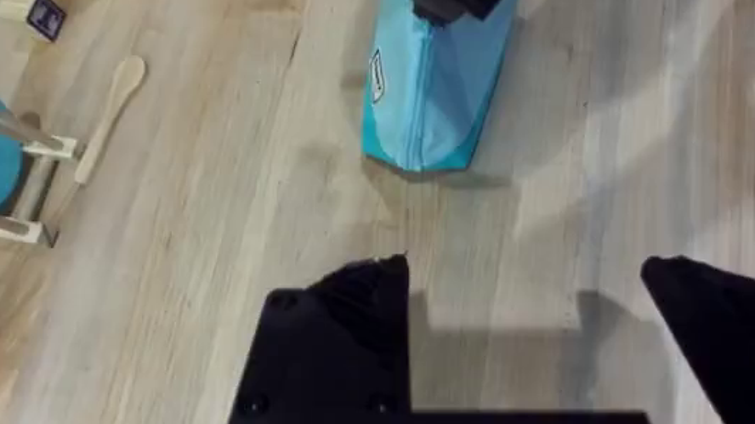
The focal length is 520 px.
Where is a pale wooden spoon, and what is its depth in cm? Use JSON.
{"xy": [132, 68], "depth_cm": 41.6}
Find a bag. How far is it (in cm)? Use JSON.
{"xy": [434, 63], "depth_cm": 28.7}
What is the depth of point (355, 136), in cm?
38.2
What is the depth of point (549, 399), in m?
0.322
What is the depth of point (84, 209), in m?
0.391
